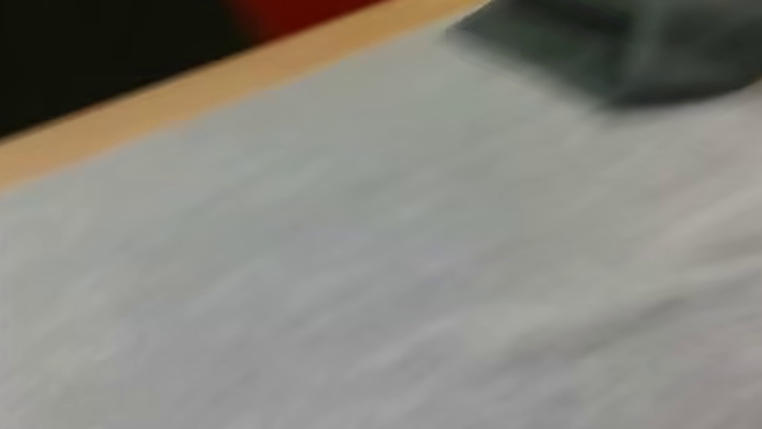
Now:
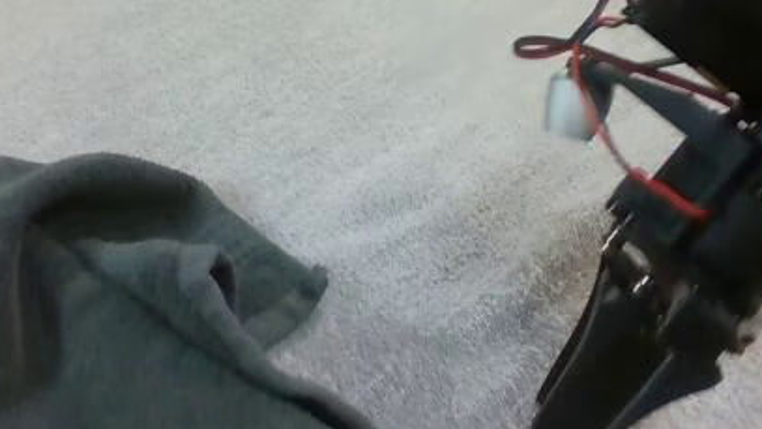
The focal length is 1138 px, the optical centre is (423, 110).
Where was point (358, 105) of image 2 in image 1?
[713, 122]
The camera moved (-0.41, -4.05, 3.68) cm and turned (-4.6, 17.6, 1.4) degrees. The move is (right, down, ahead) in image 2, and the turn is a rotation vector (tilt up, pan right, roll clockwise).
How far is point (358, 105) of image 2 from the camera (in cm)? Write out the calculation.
Same point in image 1: (713, 122)
Lens distortion: small
Corrected for the turn = (713, 122) rotated by (4.6, -17.6, -1.4) degrees = (357, 28)
Shift in y = 28 - 105 = -77 px
Pixels from centre = 28 - 110 = -82 px
Depth = (focal length * move down - pixels from centre * move ahead) / shift = (1138 * (-4.05) - (-82) * 3.68) / (-77) = (-4608.9 - (-301.76)) / (-77) = -4307.14 / (-77) = 55.9 cm
